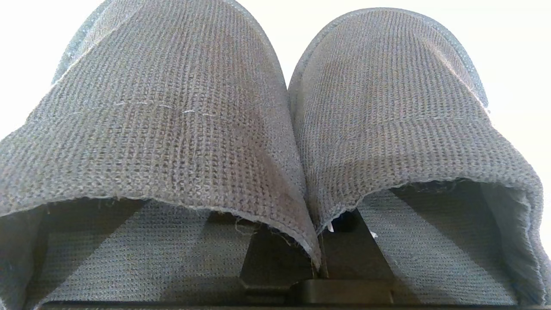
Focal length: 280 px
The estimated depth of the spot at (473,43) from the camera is 0.48m.
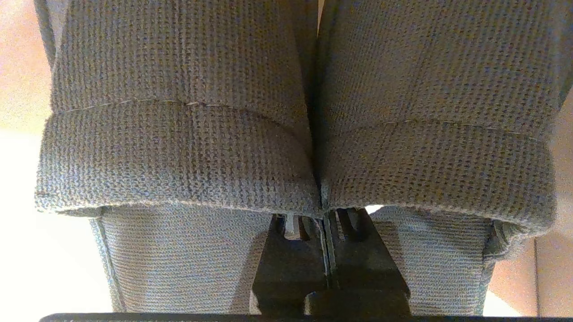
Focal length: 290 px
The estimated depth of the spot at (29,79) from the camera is 0.19m.
